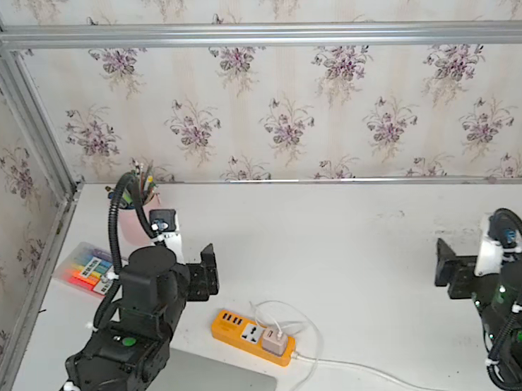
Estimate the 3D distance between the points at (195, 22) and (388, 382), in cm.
74.8
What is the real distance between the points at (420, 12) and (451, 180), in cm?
42.5
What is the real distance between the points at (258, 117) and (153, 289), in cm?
62.6
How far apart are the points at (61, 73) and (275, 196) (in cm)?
51.2
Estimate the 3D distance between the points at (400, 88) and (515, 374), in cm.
66.8
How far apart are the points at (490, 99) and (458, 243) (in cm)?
31.7
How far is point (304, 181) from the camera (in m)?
1.25
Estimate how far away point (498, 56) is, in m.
1.04
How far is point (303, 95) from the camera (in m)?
1.10
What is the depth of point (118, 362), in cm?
56.6
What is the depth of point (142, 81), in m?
1.06
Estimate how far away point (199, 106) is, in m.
1.11
